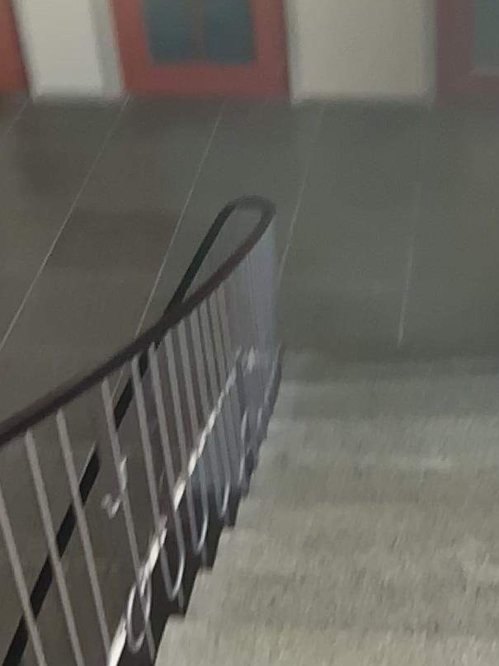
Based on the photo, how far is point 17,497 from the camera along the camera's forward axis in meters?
2.48

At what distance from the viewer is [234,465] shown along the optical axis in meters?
4.50

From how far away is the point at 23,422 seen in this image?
8.18ft

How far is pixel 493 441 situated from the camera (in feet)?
15.9
